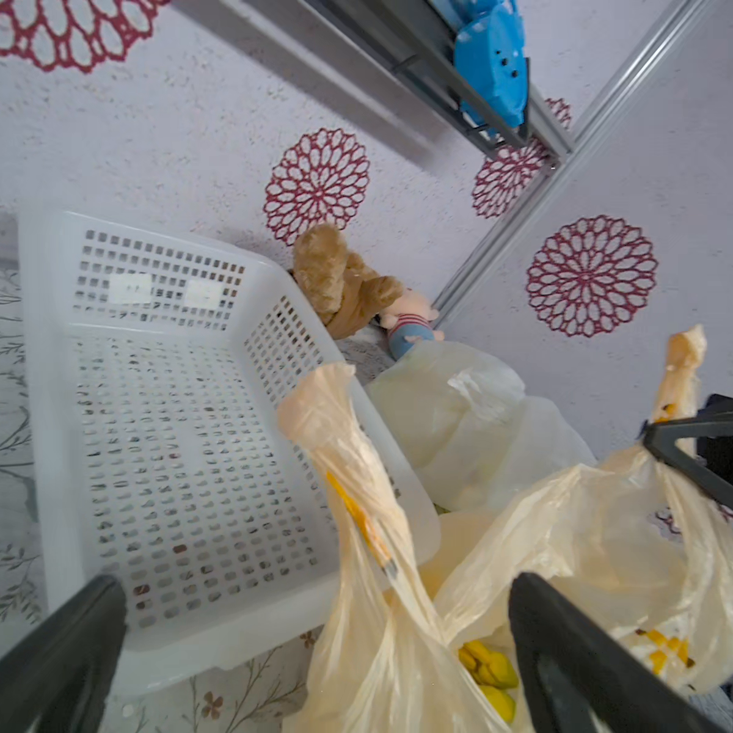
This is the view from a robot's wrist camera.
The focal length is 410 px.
Query: To push the white plastic bag at pixel [484, 438] off the farther of the photo's left and right edges, which side of it do I poke, right or left?
Result: Right
Query: Swinging the camera to the right, is the white plastic bag at pixel [484, 438] lost from view earlier or later than the middle of the current shot?
Result: Later
Query: Suppose a fan blew on the white basket at pixel [182, 499] from the side that faces away from the centre of the picture. Which way would it get pushed, left or right?
Result: Right
